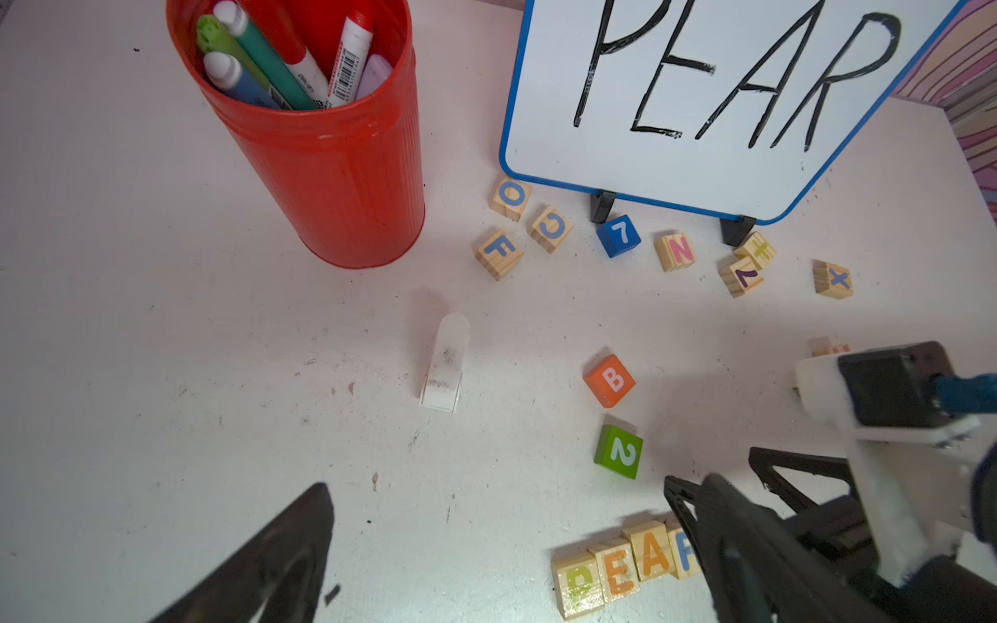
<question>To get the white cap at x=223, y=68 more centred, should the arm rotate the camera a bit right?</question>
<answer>no</answer>
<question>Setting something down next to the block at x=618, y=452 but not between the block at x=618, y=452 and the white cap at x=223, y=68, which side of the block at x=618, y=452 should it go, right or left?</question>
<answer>right</answer>
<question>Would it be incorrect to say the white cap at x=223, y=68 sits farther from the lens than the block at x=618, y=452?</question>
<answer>yes</answer>
